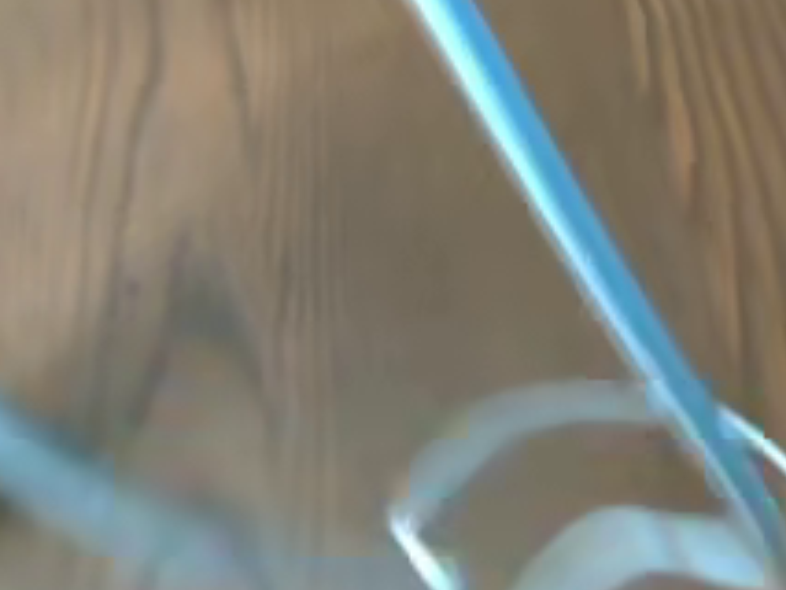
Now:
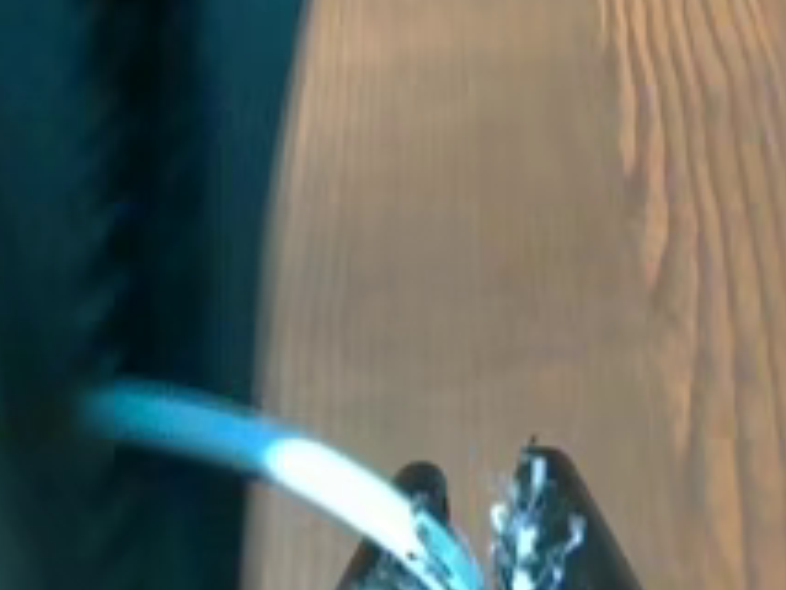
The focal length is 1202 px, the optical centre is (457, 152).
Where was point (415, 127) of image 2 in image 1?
[431, 83]
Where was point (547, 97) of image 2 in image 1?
[557, 32]
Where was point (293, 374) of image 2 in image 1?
[347, 337]
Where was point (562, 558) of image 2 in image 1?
on the gripper
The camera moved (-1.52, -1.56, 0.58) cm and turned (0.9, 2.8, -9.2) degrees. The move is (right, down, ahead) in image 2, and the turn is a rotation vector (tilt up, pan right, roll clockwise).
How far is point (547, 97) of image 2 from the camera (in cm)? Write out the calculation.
In image 1: (557, 32)
Lens distortion: small
With the camera's turn undone = (557, 32) rotated by (-0.9, -2.8, 9.2) degrees = (514, 64)
Disparity in x = 514 - 547 = -33 px
Pixels from centre = 514 - 457 = 57 px
Depth = (focal length · move right - pixels from centre · move ahead) / disparity = (1202 · (-1.52) - 57 · 0.58) / (-33) = (-1827.04 - 33.06) / (-33) = -1860.1 / (-33) = 56.4 cm
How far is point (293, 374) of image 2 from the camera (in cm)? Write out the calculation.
In image 1: (347, 337)
Lens distortion: small
With the camera's turn undone = (347, 337) rotated by (-0.9, -2.8, 9.2) degrees = (257, 333)
Disparity in y = 333 - 374 = -41 px
Pixels from centre = 333 - 152 = 181 px
Depth = (focal length · move down - pixels from centre · move ahead) / disparity = (1202 · (-1.56) - 181 · 0.58) / (-41) = (-1875.12 - 104.98) / (-41) = -1980.1 / (-41) = 48.3 cm
